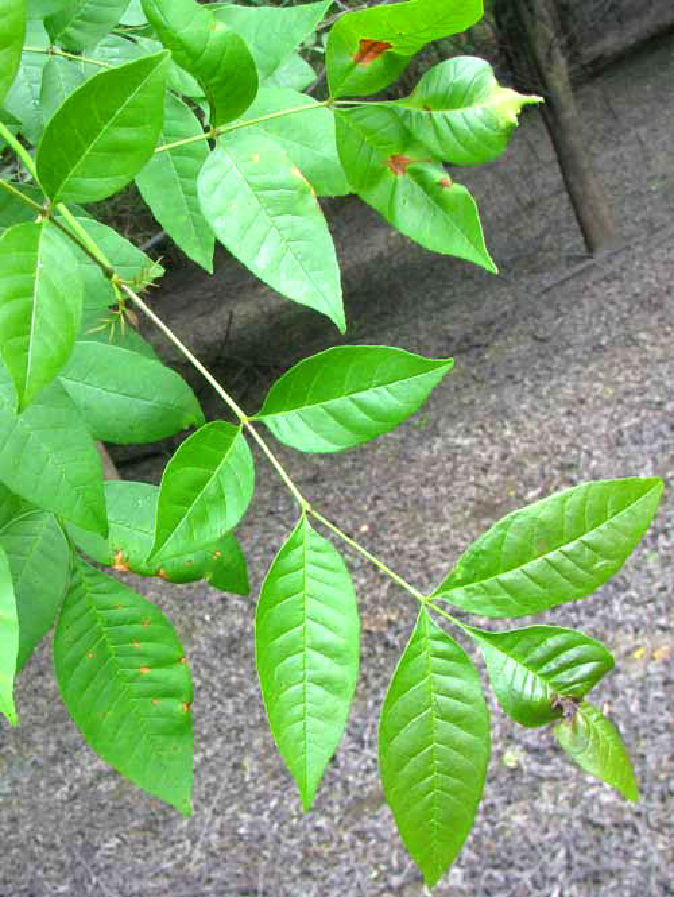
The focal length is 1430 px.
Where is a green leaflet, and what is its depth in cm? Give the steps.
Pixel: (306, 654)
Edges: (303, 517), (306, 808)
Span in pixels = sqrt((306 - 303)^2 + (808 - 517)^2) = 291 px
Real span ≈ 8.6 cm
Distance = focal length * real span / span in pixels = 1430 * 8.6 / 291 = 42.3 cm
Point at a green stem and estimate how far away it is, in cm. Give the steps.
Pixel: (239, 126)
Edges: (155, 150), (329, 100)
Span in pixels = sqrt((329 - 155)^2 + (150 - 100)^2) = 181 px
Real span ≈ 6.0 cm
Distance = focal length * real span / span in pixels = 1430 * 6.0 / 181 = 47.4 cm
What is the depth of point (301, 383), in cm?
47.3
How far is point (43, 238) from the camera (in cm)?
40.9
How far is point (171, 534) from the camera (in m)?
0.433
